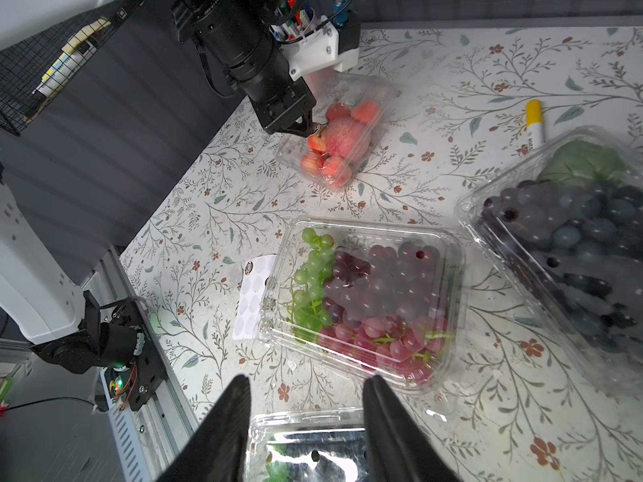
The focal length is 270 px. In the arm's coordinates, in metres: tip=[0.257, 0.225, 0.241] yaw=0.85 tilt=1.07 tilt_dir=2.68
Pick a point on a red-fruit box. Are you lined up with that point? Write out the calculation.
Red-fruit box: pixel (363, 305)
Where the gripper would land if it went straight down: (408, 406)
Error right in the image ~ -0.020 m
Error up in the image ~ 0.081 m
Image right, in the arm's axes = (cos(yaw), sin(yaw)) = (cos(0.85), sin(0.85)) = (0.660, 0.751)
Image up, in the arm's axes = (-sin(yaw), cos(yaw)) = (-0.751, 0.660)
Move = error right * image right + error up * image up = -0.020 * (0.660, 0.751) + 0.081 * (-0.751, 0.660) = (-0.074, 0.038) m
Target = tip + move = (0.257, 0.225) + (-0.074, 0.038) = (0.183, 0.263) m
Distance to move = sqrt((-0.074)**2 + 0.038**2) = 0.083 m
Lined up (within 0.02 m)? 0.083 >= 0.02, so no
